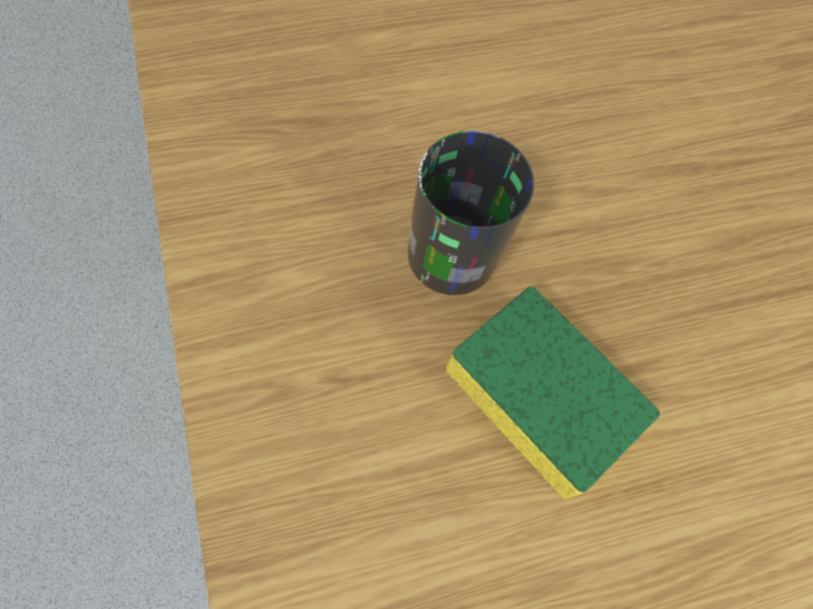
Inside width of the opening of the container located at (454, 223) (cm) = 6.2
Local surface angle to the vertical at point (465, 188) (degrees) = 1
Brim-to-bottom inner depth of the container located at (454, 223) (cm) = 9.2
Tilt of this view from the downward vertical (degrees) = 23
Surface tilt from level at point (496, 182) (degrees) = 89
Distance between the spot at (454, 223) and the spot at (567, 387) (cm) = 11.7
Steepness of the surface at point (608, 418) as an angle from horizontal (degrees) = 0
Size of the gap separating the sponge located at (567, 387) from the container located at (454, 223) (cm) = 2.4
